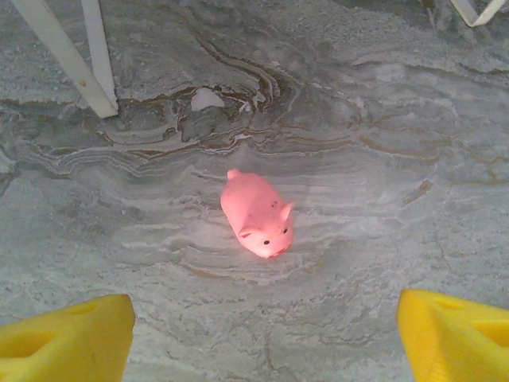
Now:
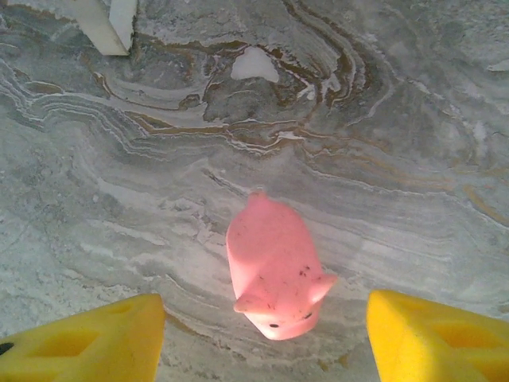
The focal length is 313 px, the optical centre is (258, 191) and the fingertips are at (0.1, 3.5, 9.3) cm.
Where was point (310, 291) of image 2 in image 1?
[281, 213]
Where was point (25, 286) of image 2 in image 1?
[91, 283]
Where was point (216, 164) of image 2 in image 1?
[199, 167]
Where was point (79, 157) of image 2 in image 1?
[103, 189]
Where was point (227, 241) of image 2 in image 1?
[222, 203]
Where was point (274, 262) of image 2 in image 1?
[255, 204]
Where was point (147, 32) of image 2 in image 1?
[126, 96]
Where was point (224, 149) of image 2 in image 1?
[202, 156]
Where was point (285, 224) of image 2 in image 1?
[255, 181]
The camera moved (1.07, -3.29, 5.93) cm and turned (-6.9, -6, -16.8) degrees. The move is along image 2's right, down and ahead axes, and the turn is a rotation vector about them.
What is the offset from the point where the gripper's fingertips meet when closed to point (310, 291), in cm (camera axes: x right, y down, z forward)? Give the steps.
Match in image 1: (281, 213)
Lens distortion: small
Without the rotation = (281, 213) rotated by (6.9, 6, 16.8) degrees = (312, 186)
Parallax in y = 186 − 291 = -105 px
Pixels from centre = 186 − 191 = -5 px
Depth = (focal length × move down − pixels from centre × move ahead) / parallax = (313 × (-3.29) − (-5) × 5.93) / (-105) = (-1029.77 − (-29.65)) / (-105) = -1000.12 / (-105) = 9.5 cm
Right of the camera = (x − centre x) × depth / focal length = (310 − 258) × 9.5 / 313 = 1.6 cm
Down from the camera = (y − centre y) × depth / focal length = (291 − 191) × 9.5 / 313 = 3.0 cm
Offset = (right, down, depth) − fingertips = (1.6, 3.0, 9.5) − (0.1, 3.5, 9.3) = (1.5, -0.5, 0.2) cm
Would closing now pinch that exact spot? yes
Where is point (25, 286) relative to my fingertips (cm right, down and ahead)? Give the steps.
Match in image 1: (91, 283)
Lens distortion: small
Without the rotation = (91, 283) rotated by (6.9, 6, 16.8) degrees = (121, 197)
Parallax in x = 121 − 25 = 96 px
Pixels from centre = 121 − 258 = -137 px
Depth = (focal length × move right − pixels from centre × move ahead) / parallax = (313 × 1.07 − (-137) × 5.93) / 96 = (334.91 − (-812.41)) / 96 = 1147.32 / 96 = 12.0 cm
Right of the camera = (x − centre x) × depth / focal length = (25 − 258) × 12.0 / 313 = -8.9 cm
Down from the camera = (y − centre y) × depth / focal length = (286 − 191) × 12.0 / 313 = 3.6 cm
Offset = (right, down, depth) − fingertips = (-8.9, 3.6, 12.0) − (0.1, 3.5, 9.3) = (-9.0, 0.1, 2.7) cm
Would closing now pinch that exact spot? no
